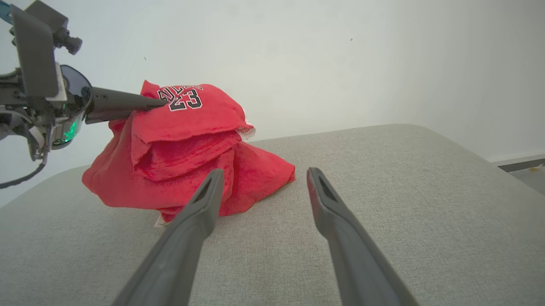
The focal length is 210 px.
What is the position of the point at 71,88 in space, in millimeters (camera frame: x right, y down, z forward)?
(-169, -68, 165)

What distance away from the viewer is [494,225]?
0.740 feet

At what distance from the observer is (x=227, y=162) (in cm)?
24.2

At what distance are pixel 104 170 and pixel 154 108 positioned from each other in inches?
3.47

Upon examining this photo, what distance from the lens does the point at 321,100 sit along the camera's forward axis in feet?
2.055

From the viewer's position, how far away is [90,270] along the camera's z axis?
0.830ft

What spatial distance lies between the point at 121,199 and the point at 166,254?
0.207 meters

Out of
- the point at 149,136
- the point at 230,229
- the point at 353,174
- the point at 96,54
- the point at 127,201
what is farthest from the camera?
the point at 96,54

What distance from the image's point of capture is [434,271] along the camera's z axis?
19.7 cm

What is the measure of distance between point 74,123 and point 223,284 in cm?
20.8

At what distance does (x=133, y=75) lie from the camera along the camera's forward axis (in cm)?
58.5

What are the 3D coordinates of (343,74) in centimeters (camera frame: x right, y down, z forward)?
(20.1, -27.3, 59.2)

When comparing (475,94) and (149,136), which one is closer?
(149,136)

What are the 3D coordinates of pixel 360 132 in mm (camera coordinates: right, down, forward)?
(206, -85, 486)

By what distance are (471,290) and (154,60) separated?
0.768m

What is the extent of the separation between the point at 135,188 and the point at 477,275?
35.7cm

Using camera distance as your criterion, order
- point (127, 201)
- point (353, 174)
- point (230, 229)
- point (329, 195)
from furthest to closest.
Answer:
point (353, 174) → point (230, 229) → point (127, 201) → point (329, 195)

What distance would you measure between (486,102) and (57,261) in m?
1.091

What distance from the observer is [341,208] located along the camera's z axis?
0.272 ft

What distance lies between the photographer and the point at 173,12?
20.42 inches

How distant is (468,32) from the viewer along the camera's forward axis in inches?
21.13

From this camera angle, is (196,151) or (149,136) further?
(196,151)

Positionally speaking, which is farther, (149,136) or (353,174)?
(353,174)
